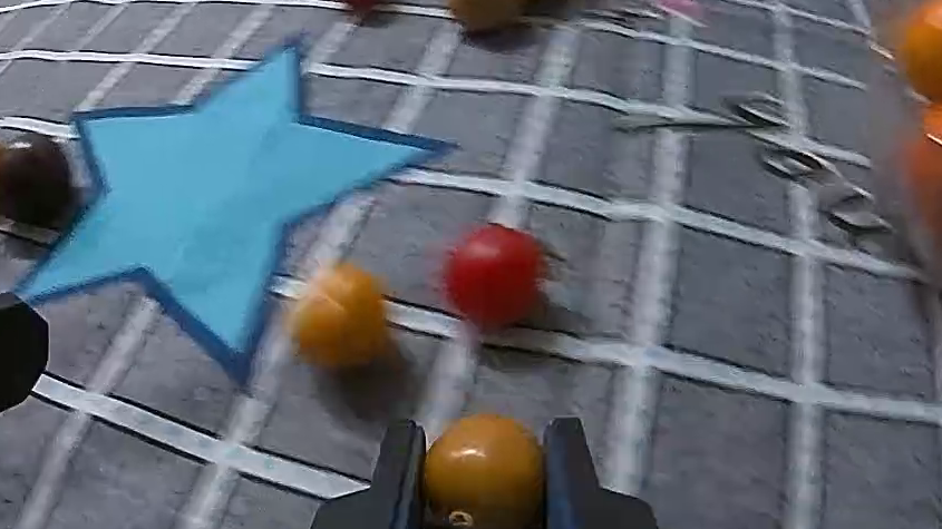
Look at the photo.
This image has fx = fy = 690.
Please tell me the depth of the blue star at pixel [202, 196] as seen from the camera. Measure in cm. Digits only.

18.0

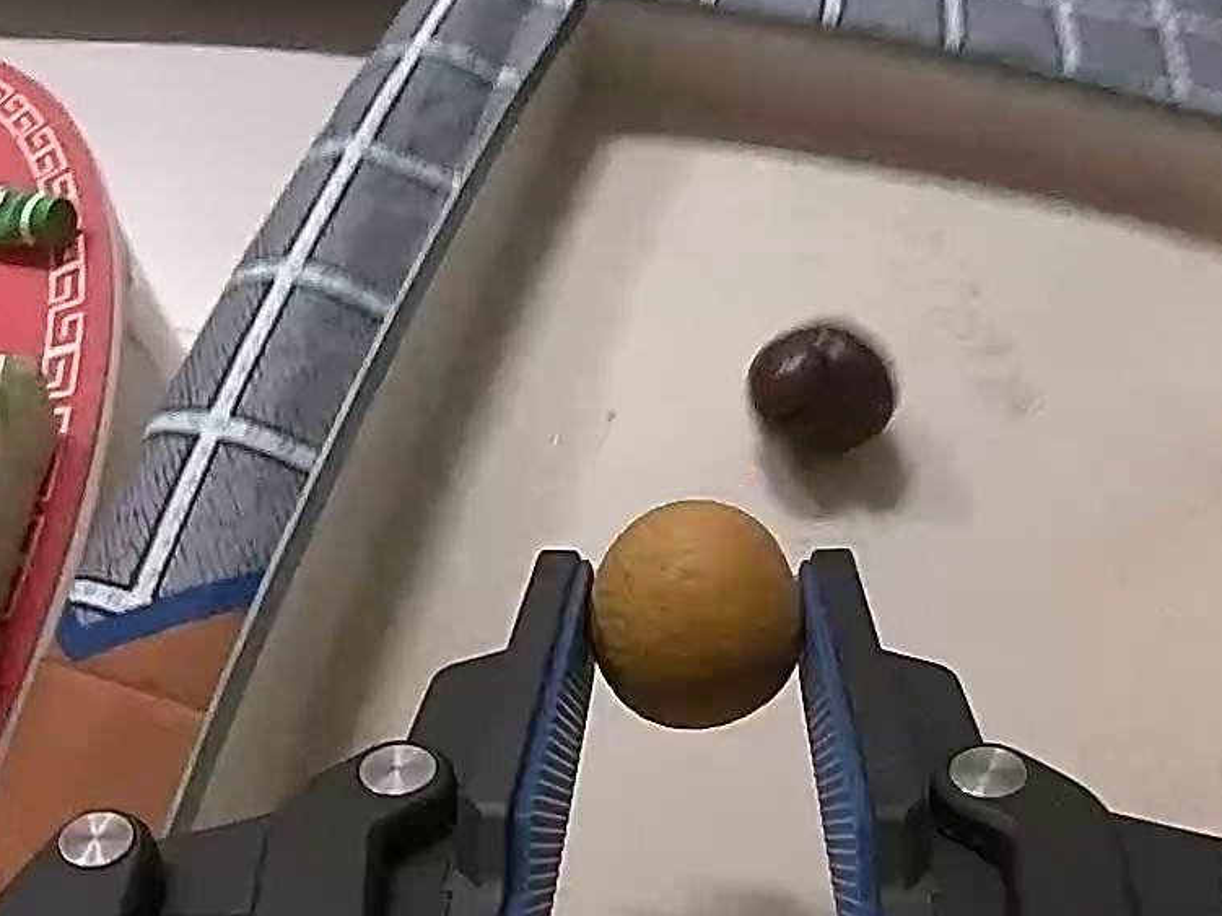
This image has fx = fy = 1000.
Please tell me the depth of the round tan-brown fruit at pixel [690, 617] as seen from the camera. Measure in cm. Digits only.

10.6

